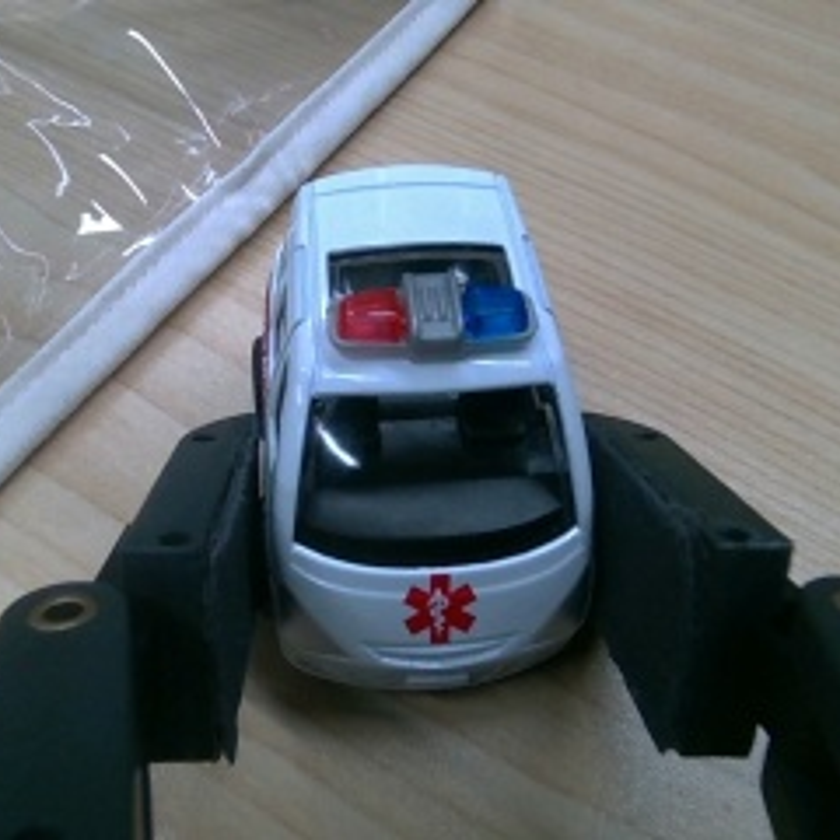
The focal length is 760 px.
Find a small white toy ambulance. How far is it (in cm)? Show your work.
Location: (421, 435)
Edge pixels: (404, 170), (441, 686)
Span in the image = √((441 − 404)² + (686 − 170)²) = 517 px
Physical span ≈ 6.2 cm
Distance from the camera = focal length × physical span / span in the image = 760 × 6.2 / 517 = 9.1 cm
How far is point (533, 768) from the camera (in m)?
0.096
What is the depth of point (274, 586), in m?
0.083
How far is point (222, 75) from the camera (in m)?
0.171
